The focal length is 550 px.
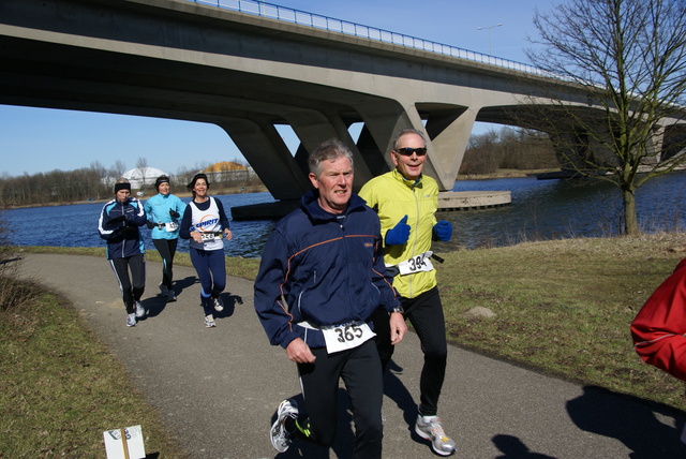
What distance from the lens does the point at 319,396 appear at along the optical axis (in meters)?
3.21

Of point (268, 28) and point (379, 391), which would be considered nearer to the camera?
point (379, 391)

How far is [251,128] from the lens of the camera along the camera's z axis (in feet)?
145

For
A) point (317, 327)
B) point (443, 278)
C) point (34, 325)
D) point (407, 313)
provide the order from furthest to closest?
point (443, 278) → point (34, 325) → point (407, 313) → point (317, 327)

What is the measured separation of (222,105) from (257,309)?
35.0m

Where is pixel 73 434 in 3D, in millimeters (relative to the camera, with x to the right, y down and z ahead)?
(-2170, 1652, 4449)

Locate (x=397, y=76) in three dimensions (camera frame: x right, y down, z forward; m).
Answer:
(3.38, -9.55, 34.56)

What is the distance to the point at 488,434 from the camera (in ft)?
13.5

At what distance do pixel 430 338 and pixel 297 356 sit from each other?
134cm

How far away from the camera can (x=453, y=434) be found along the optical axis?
416 cm

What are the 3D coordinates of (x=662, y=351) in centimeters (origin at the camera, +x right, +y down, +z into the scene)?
(115, 44, 198)

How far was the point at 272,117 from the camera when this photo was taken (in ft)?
143

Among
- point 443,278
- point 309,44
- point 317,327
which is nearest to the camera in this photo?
point 317,327

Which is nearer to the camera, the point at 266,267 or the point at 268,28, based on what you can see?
the point at 266,267

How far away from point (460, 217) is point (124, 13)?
70.4 feet

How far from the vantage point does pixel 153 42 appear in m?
23.1

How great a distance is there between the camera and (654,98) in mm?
16062

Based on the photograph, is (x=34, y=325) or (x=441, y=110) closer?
(x=34, y=325)

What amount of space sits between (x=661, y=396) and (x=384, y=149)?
35.1 meters

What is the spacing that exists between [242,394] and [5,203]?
6.88 metres

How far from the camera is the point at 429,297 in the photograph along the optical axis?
4258mm

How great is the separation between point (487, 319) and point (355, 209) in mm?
4487

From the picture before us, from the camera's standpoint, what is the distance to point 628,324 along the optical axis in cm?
667
